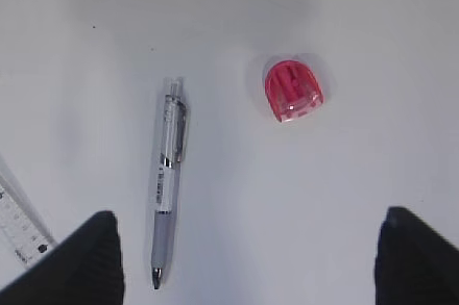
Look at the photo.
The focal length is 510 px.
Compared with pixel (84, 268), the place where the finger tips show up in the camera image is higher.
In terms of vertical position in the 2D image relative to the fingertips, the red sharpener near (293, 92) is further up.
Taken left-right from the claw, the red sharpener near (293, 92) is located 4 cm to the right.
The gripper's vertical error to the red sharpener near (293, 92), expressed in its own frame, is 6 cm down.
